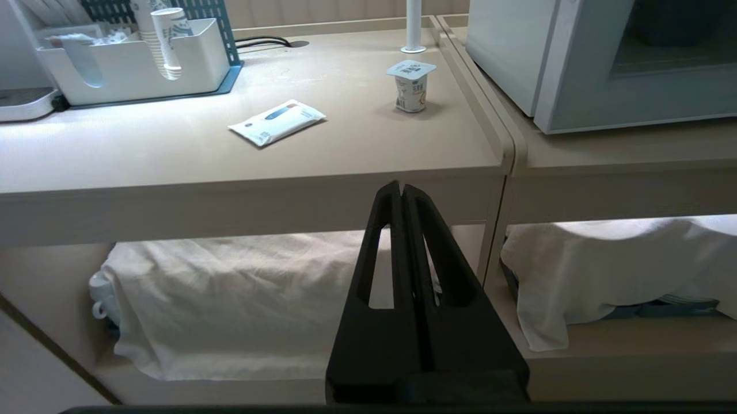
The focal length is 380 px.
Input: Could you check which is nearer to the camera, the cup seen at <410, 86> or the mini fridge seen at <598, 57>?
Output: The mini fridge.
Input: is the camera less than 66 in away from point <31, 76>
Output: Yes.
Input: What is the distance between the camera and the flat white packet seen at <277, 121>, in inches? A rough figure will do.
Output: ~23 in.
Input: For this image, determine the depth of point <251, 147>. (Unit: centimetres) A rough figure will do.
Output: ~54 cm.
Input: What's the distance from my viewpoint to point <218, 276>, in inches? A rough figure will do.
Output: ~31 in.
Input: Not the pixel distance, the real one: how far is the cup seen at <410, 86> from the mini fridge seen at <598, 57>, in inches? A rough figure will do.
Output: ~10 in.
